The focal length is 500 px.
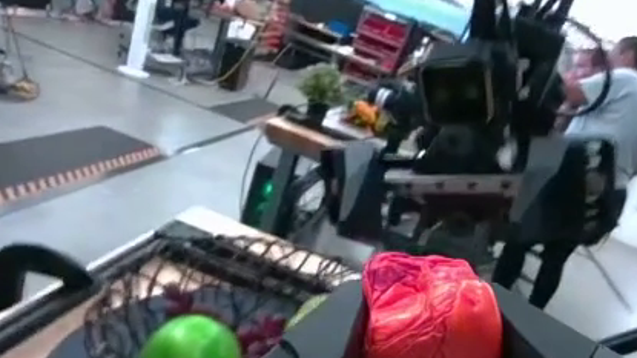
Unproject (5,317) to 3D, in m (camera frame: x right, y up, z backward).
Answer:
(-0.281, -0.126, -0.478)

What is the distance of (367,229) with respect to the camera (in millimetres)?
309

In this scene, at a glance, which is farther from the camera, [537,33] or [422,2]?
[422,2]

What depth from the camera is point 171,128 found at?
407.2cm

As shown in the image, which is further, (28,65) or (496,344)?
(28,65)

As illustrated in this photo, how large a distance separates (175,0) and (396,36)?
234.2 cm

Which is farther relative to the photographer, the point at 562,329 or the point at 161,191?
the point at 161,191

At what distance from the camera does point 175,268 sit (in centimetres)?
65.0

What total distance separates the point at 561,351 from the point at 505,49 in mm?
265

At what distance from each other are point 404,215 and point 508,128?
0.087m

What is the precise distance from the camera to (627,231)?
4692mm

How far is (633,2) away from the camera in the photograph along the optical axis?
4.504m

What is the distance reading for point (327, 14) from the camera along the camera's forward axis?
5.566m

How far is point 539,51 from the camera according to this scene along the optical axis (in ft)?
1.011

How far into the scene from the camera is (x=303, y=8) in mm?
5634

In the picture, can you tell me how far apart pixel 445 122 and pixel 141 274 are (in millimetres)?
447

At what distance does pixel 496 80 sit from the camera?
0.957 feet

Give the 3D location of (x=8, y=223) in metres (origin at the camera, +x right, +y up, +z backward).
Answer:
(-1.287, -0.193, -2.245)

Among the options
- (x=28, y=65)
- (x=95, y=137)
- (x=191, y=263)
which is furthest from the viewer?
(x=28, y=65)

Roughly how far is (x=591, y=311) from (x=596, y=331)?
26.7 centimetres

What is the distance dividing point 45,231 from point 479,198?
7.703 feet

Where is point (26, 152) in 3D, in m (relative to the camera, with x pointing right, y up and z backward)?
(-1.567, 0.132, -2.929)

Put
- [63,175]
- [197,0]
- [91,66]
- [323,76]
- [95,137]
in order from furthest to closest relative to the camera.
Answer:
[197,0] → [91,66] → [95,137] → [63,175] → [323,76]
